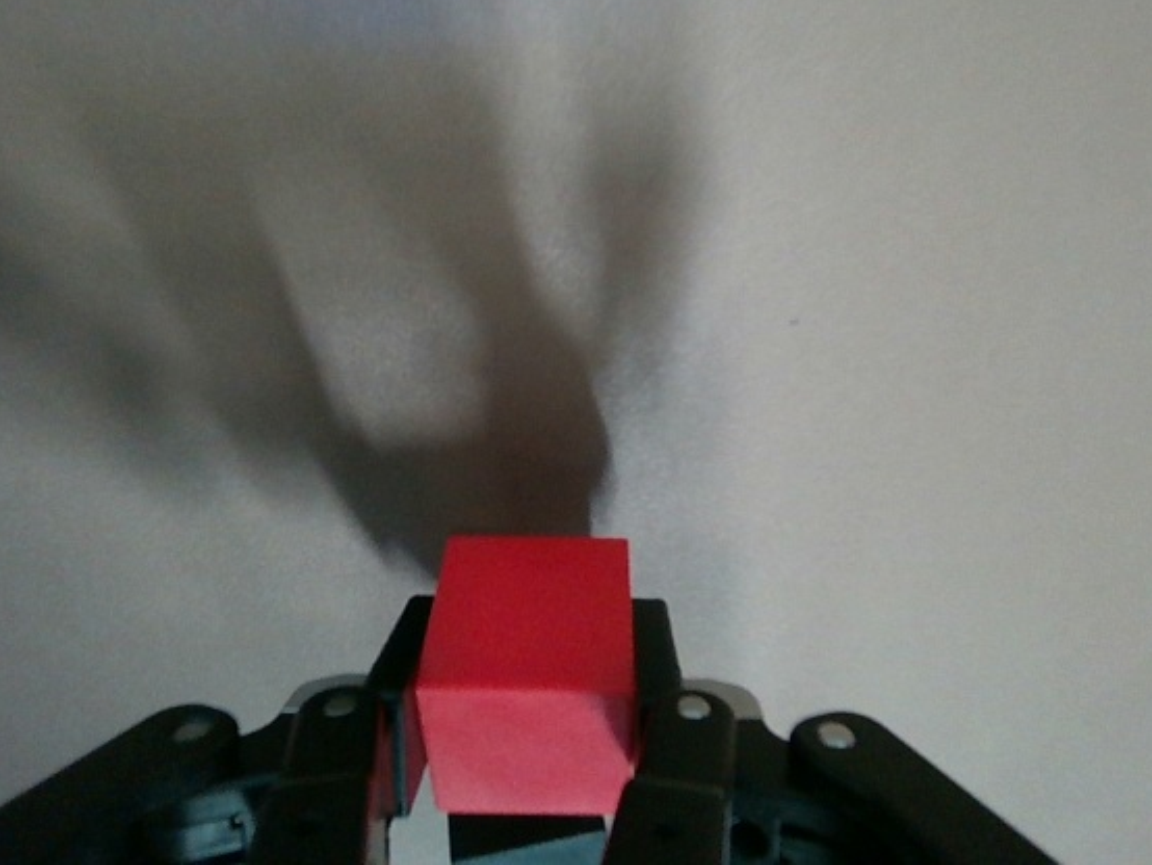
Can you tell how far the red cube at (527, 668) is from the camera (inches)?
~4.9 in
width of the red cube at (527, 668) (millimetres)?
~33 mm
